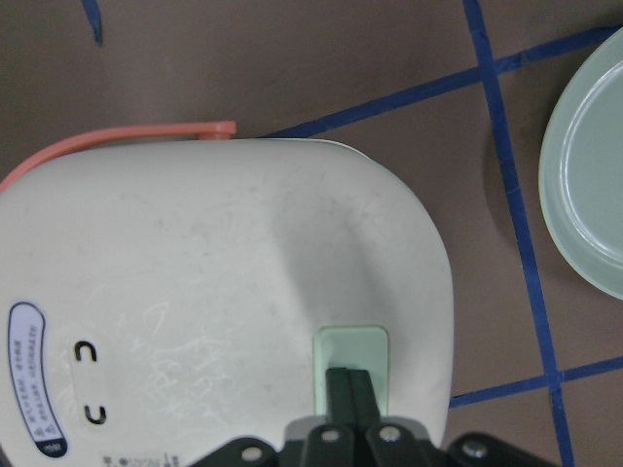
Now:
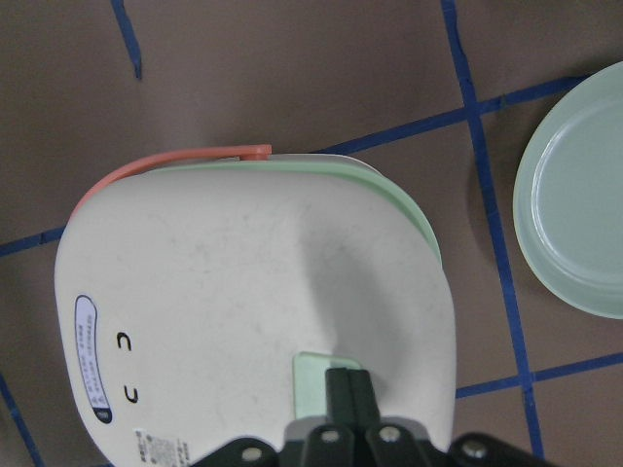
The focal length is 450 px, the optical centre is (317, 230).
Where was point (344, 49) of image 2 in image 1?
[336, 0]
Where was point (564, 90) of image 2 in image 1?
[595, 43]
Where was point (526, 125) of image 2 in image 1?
[551, 85]
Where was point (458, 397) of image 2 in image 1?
[477, 401]
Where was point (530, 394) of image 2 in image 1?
[558, 396]
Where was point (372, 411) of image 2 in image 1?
on the gripper
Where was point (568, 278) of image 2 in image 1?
[603, 263]
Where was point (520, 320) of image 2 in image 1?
[546, 313]
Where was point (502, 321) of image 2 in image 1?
[526, 314]
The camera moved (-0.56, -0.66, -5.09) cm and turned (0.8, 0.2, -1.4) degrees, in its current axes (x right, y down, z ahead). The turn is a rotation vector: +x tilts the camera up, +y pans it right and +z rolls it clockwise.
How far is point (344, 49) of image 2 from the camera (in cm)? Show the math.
Match in image 1: (336, 0)
Lens distortion: small
With the camera's turn undone = (336, 0) rotated by (-0.8, -0.2, 1.4) degrees = (340, 8)
Disparity in y = 8 - 49 = -41 px
Pixels from centre = 8 - 230 = -222 px
Depth = (focal length · move down - pixels from centre · move ahead) / disparity = (450 · (-0.66) - (-222) · (-5.09)) / (-41) = (-297 - 1129.98) / (-41) = -1426.98 / (-41) = 34.8 cm
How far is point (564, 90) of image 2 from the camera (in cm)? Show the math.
Match in image 1: (595, 43)
Lens distortion: small
With the camera's turn undone = (595, 43) rotated by (-0.8, -0.2, 1.4) degrees = (596, 57)
Disparity in y = 57 - 90 = -33 px
Pixels from centre = 57 - 230 = -173 px
Depth = (focal length · move down - pixels from centre · move ahead) / disparity = (450 · (-0.66) - (-173) · (-5.09)) / (-33) = (-297 - 880.57) / (-33) = -1177.57 / (-33) = 35.7 cm
